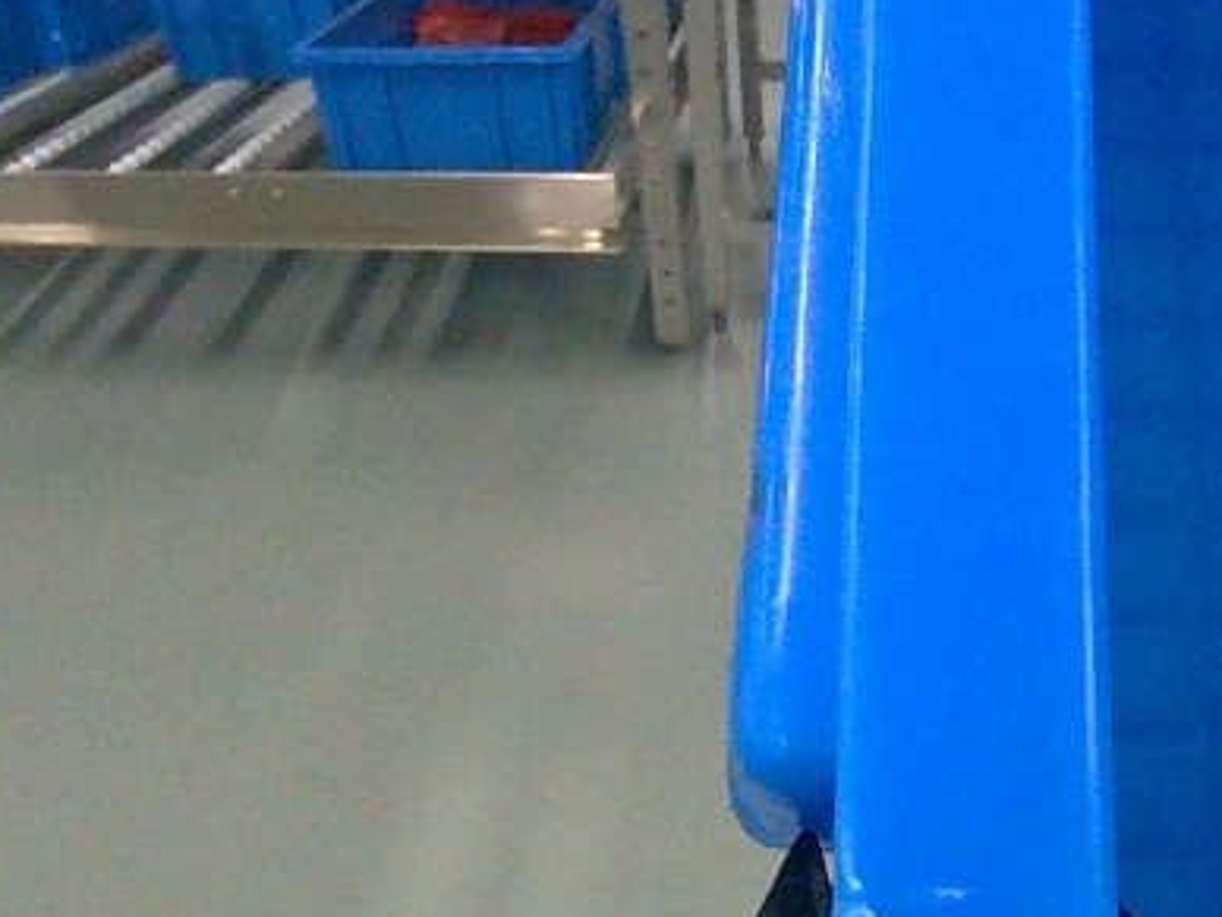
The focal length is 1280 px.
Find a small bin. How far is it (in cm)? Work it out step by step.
Position in the image: (404, 105)
Endpoints: (303, 64), (622, 64)
Apparent span = 622 − 303 = 319 px
Actual span ≈ 39.1 cm
Distance from the camera = focal length × actual span ÷ apparent span = 1280 × 39.1 ÷ 319 = 156.9 cm
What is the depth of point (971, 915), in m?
0.07
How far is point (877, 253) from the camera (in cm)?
7.6
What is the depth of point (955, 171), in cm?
7.7
